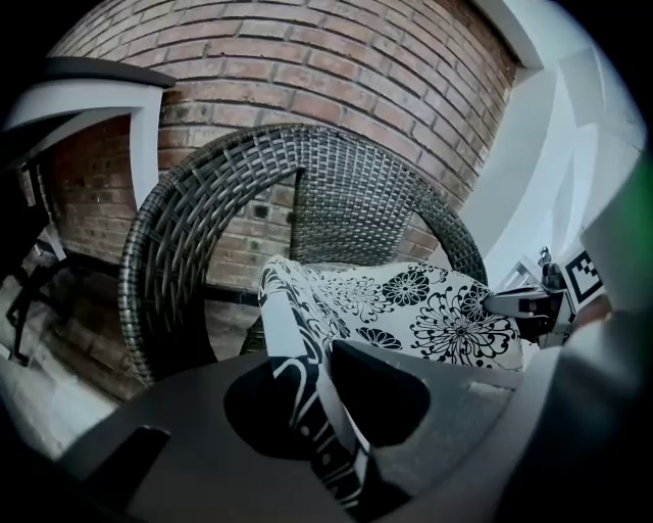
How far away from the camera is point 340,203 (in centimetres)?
28.1

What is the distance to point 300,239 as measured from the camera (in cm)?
26.9

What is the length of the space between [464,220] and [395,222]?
0.406 m

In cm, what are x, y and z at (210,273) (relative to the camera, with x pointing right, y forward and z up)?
(-44.0, 50.5, -4.2)

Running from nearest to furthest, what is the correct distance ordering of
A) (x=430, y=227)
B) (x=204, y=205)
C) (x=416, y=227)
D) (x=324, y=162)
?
1. (x=204, y=205)
2. (x=324, y=162)
3. (x=430, y=227)
4. (x=416, y=227)

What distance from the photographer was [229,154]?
0.408 feet

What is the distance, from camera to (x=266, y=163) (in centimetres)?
16.7

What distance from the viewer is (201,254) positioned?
0.383 feet

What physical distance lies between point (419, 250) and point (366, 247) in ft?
1.265

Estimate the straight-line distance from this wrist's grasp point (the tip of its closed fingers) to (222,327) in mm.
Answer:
686

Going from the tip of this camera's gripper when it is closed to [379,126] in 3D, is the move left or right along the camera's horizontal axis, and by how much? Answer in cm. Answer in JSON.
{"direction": "right", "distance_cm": 12.4}

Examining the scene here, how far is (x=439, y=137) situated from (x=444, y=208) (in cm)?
24.8

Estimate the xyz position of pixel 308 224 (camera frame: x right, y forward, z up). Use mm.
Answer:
(-31, 264, 67)

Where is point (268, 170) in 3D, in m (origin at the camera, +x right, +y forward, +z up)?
(-0.073, 0.173, 0.118)

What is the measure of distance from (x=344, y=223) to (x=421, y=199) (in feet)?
0.648

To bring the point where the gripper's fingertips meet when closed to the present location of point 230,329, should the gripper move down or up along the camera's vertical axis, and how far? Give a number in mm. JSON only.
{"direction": "down", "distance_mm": 240}

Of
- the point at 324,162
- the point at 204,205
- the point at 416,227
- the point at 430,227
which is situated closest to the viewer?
the point at 204,205

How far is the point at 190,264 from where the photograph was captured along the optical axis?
103 mm

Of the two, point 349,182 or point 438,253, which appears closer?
point 349,182

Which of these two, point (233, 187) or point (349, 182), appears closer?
point (233, 187)

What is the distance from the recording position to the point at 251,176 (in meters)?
0.156

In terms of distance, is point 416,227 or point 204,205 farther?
point 416,227

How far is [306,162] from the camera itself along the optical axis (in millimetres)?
213

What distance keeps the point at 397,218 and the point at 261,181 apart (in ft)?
0.949

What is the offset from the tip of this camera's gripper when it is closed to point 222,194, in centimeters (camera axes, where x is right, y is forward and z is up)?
(-11.2, 2.0, 12.1)

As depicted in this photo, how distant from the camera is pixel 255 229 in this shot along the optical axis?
43.4 centimetres

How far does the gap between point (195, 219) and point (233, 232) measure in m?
0.369
